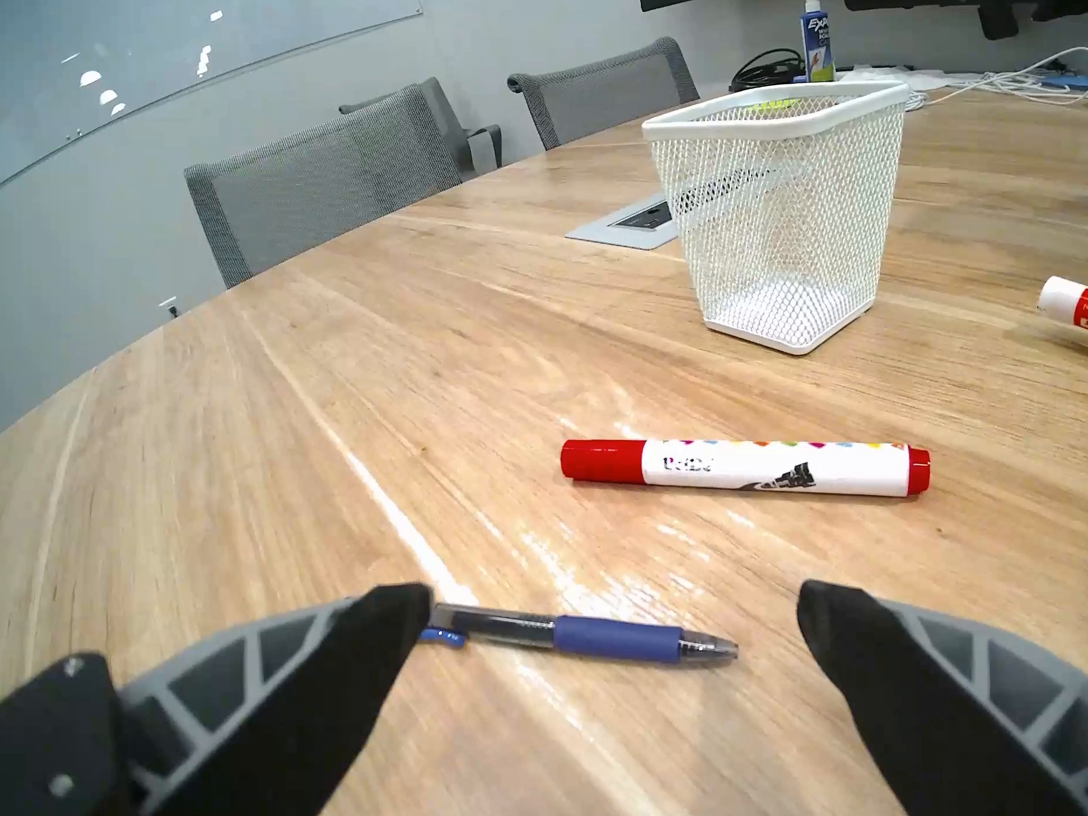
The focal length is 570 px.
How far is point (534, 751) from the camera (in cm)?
15.1
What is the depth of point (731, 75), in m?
1.36
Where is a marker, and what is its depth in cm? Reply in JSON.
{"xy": [795, 466], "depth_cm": 19.6}
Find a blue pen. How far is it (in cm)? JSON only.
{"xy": [453, 623], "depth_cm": 18.3}
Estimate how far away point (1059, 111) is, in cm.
60.2
